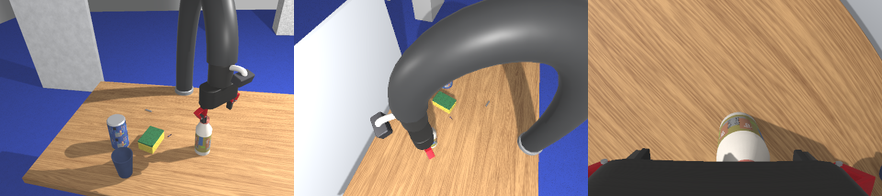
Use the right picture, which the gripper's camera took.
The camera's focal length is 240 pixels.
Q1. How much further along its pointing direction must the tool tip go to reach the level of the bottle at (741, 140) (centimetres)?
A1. 6 centimeters

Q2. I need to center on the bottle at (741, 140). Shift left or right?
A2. right

